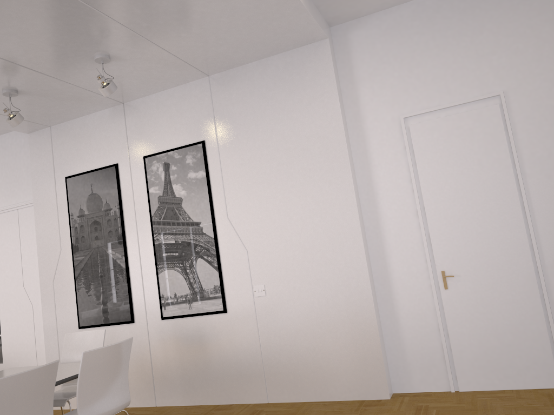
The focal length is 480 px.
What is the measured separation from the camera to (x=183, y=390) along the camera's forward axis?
4906 mm

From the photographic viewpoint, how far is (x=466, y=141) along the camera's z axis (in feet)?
13.7

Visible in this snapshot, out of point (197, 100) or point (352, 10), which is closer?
point (352, 10)

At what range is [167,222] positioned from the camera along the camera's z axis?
16.7 ft

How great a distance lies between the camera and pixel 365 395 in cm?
421

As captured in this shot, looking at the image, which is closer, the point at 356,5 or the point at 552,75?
the point at 552,75

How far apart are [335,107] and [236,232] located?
1.56 metres

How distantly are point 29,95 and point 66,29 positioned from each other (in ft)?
4.74

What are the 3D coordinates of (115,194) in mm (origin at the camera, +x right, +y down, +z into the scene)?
(-1812, -30, 5383)

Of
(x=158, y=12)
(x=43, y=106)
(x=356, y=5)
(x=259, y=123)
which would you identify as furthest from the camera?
(x=43, y=106)

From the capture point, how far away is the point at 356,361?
4.26m

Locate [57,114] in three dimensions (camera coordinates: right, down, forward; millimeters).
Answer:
(-2508, -952, 5484)

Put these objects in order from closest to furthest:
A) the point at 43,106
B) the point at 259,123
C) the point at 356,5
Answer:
the point at 356,5 → the point at 259,123 → the point at 43,106

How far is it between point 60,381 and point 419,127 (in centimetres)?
351

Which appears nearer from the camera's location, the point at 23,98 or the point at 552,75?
the point at 552,75

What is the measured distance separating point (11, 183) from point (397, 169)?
4.95 m

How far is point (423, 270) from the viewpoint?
167 inches

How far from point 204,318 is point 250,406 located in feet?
3.14

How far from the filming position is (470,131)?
4.16 m

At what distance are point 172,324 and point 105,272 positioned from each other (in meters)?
1.02

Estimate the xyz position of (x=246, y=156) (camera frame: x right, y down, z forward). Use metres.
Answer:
(-0.30, -0.41, 4.81)

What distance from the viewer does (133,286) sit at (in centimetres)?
523

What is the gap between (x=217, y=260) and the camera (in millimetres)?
4844
